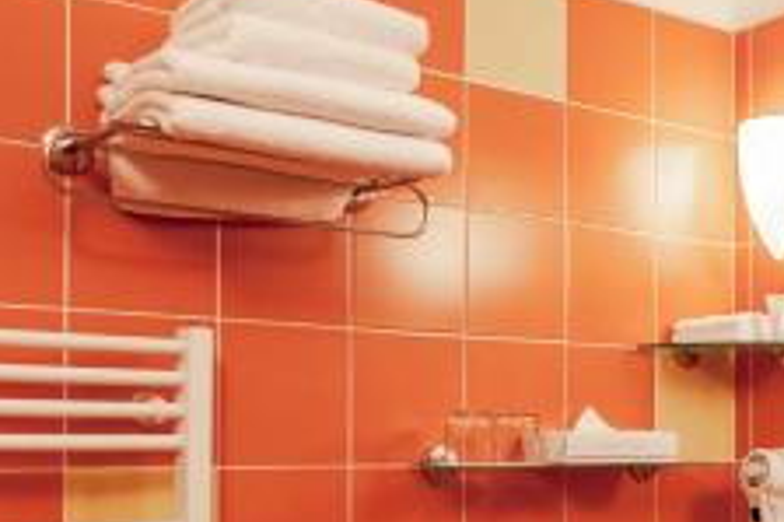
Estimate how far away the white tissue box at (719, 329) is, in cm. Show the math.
Opposite edges: (670, 329), (770, 327)
Real span ≈ 18.1 cm
Span in the image = √((770 - 670)² + (329 - 327)²) = 100 px
Focal length ≈ 1160 px
Depth = focal length · real span / span in the image = 1160 · 18.1 / 100 = 210.0 cm
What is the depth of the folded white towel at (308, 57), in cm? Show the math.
Opposite edges: (183, 31), (421, 74)
Real span ≈ 29.5 cm
Span in the image = √((421 - 183)² + (74 - 31)²) = 242 px
Depth = focal length · real span / span in the image = 1160 · 29.5 / 242 = 141.4 cm
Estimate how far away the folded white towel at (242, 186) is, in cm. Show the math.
Opposite edges: (100, 166), (345, 219)
Real span ≈ 33.3 cm
Span in the image = √((345 - 100)² + (219 - 166)²) = 251 px
Depth = focal length · real span / span in the image = 1160 · 33.3 / 251 = 153.9 cm
